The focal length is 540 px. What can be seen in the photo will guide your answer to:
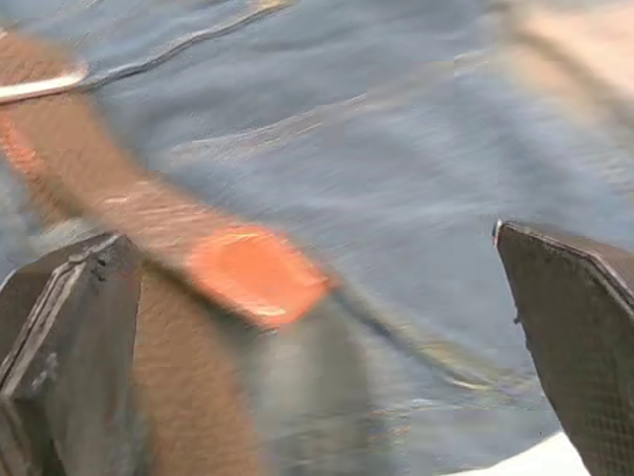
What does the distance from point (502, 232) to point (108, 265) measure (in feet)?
0.225

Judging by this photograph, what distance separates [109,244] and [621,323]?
0.072m

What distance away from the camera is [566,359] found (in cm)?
8.4

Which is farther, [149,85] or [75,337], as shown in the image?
[149,85]

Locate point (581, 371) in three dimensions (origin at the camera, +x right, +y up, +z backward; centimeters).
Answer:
(3.7, -1.9, -8.0)

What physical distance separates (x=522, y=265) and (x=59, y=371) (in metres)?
0.073

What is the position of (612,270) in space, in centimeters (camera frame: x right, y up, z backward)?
(3.8, -0.4, -7.4)

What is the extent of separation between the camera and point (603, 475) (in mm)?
77

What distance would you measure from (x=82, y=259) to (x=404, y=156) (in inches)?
5.66

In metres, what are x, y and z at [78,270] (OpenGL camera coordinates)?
(-0.032, -0.004, -0.072)

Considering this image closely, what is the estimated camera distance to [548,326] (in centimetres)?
8.8

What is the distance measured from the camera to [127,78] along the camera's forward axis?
19.8cm

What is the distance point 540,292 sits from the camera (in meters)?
0.090

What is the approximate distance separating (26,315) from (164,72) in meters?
0.157

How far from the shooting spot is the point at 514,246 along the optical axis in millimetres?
98

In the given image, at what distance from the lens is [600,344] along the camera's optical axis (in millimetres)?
75

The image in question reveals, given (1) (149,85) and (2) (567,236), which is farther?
(1) (149,85)

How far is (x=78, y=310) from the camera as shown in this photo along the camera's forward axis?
69 millimetres

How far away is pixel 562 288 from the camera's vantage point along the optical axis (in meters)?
0.083
